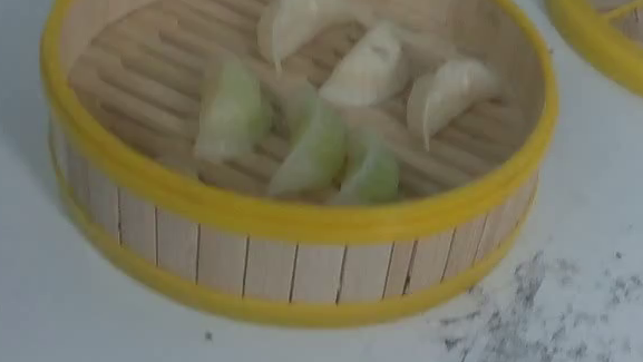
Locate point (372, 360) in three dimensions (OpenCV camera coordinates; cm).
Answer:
(2.0, 7.2, 40.3)

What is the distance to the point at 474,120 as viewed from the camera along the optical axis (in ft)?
1.53

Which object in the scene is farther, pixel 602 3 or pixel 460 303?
pixel 602 3

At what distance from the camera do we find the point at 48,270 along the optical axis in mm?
422

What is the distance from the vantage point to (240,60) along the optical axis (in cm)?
45.2

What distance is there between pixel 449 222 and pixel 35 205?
0.18 meters

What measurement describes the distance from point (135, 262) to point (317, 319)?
75 millimetres

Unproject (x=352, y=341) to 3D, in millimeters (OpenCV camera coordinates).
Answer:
(13, 65, 410)

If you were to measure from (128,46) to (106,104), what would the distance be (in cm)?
4.2

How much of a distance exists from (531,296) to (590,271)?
36 millimetres

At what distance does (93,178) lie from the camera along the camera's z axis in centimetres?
40.1

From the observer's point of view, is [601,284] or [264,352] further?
[601,284]

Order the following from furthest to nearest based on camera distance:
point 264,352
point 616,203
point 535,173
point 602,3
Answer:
point 602,3, point 616,203, point 535,173, point 264,352

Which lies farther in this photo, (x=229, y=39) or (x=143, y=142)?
(x=229, y=39)

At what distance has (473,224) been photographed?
39.9cm

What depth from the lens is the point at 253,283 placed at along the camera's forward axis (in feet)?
1.29

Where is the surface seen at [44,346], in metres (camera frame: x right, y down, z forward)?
(-0.104, 0.063, 0.395)

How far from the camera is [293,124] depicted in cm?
44.8

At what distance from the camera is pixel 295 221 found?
1.210ft

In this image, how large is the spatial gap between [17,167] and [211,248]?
0.416ft

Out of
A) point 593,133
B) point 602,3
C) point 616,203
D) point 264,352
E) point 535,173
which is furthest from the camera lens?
point 602,3

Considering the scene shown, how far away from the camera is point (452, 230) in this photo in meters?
0.39

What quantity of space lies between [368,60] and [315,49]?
0.03 meters
